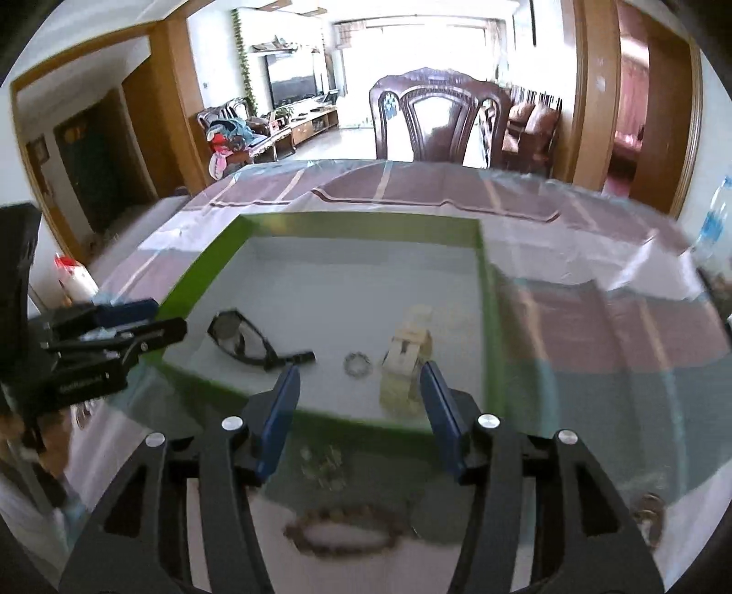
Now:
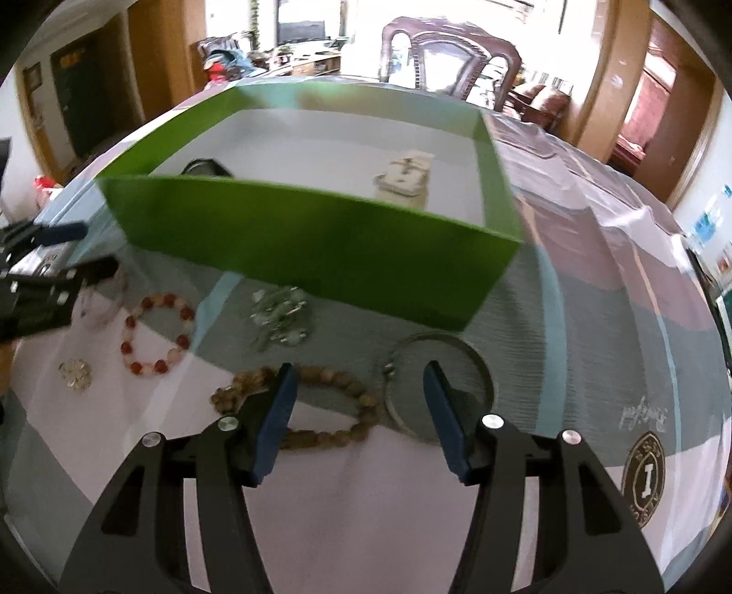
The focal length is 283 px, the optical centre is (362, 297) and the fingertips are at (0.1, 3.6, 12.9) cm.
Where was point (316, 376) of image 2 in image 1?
[357, 510]
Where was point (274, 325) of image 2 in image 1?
[321, 479]
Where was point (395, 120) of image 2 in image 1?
[399, 241]
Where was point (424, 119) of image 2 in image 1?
[425, 237]
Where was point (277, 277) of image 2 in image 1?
[318, 440]
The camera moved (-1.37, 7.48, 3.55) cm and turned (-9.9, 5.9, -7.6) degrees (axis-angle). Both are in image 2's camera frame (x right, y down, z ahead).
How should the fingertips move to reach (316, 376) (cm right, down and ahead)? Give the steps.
In image 1: (357, 510)
Lens distortion: too large to triangulate
Estimated depth ~ 13.2 cm
Right of the camera = (x - centre x) * depth / focal length = (316 - 362) * 13.2 / 283 = -2.1 cm
Down from the camera = (y - centre y) * depth / focal length = (376 - 297) * 13.2 / 283 = 3.7 cm
From the fingertips = (right, down, depth) - fingertips = (-2.1, 3.7, 13.2) - (0.1, 3.6, 12.9) = (-2.2, 0.1, 0.3) cm
If I closed now, would that point be between the fingertips? maybe
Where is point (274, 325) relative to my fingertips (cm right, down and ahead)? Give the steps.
In image 1: (321, 479)
Lens distortion: too large to triangulate
Estimated depth ~ 14.5 cm
Right of the camera ~ -4.7 cm
Down from the camera ~ 1.5 cm
From the fingertips = (right, down, depth) - fingertips = (-4.7, 1.5, 14.5) - (0.1, 3.6, 12.9) = (-4.8, -2.1, 1.6) cm
If I closed now, would that point be between the fingertips? no
